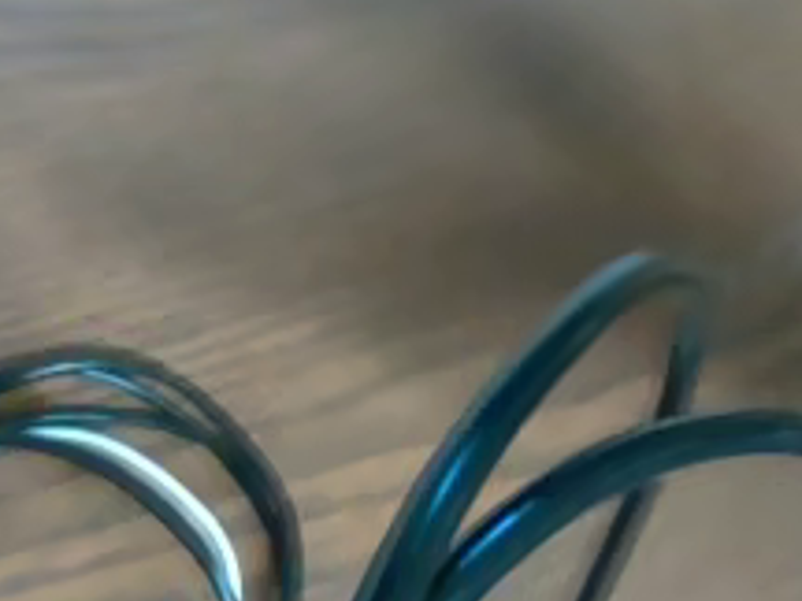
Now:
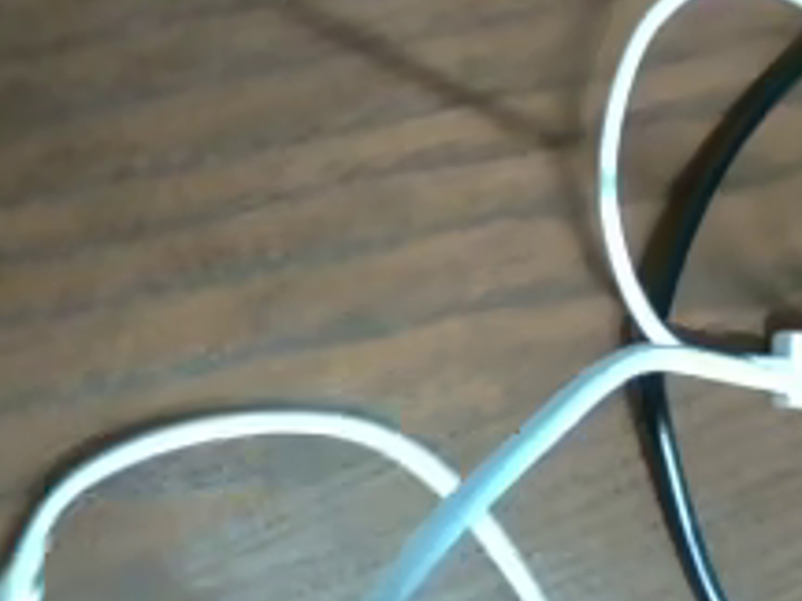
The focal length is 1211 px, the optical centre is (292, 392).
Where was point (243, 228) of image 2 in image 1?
out of view
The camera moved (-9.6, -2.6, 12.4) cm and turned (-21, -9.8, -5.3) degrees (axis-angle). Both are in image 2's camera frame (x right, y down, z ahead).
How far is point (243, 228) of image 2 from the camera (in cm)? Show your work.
Same point in image 1: out of view, so can't triangulate
Depth: about 20.6 cm
